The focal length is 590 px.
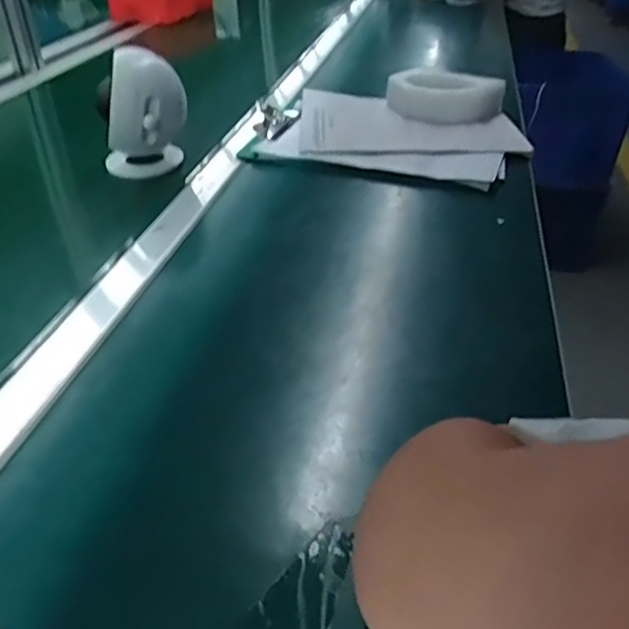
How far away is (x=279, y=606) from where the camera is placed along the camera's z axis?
30.0 centimetres

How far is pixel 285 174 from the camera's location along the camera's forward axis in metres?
0.70

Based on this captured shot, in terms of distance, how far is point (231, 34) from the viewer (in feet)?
6.34

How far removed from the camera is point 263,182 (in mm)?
687

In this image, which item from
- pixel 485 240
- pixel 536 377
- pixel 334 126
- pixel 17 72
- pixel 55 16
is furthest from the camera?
pixel 55 16

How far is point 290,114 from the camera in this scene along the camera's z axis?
0.84 metres

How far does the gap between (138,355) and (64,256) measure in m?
0.95

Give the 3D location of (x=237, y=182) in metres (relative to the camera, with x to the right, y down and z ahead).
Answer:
(-0.090, -0.154, 0.692)

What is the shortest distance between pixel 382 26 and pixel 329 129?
1190mm

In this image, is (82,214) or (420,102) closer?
(420,102)

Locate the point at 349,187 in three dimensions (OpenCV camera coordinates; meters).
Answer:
(0.041, -0.146, 0.683)

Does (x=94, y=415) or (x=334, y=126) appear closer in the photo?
(x=94, y=415)

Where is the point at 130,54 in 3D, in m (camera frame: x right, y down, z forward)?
(-0.197, -0.279, 0.637)

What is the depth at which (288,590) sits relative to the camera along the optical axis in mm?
307

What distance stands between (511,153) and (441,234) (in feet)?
0.68

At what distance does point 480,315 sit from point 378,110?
19.57 inches

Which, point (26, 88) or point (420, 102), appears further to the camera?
point (26, 88)

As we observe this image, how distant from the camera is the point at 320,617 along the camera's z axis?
29.2cm

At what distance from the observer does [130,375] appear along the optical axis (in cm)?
44.6

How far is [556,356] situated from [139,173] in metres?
0.54

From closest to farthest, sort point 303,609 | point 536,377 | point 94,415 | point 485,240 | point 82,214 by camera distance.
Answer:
point 303,609 < point 94,415 < point 536,377 < point 485,240 < point 82,214

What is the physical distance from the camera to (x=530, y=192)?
2.237 feet

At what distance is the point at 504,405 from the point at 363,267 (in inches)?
7.43
